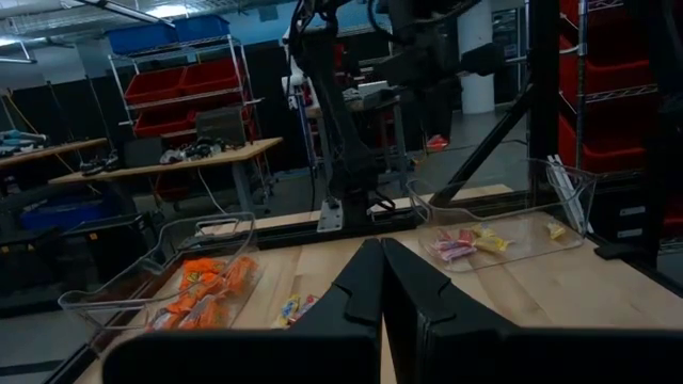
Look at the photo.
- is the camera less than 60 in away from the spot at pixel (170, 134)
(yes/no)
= no
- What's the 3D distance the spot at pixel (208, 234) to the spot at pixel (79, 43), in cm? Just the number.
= 412.9
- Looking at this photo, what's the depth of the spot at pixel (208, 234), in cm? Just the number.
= 76.0
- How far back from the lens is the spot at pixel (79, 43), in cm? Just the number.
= 359.6
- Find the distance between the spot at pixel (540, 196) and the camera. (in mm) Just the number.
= 654
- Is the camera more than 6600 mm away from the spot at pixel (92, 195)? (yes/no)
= no
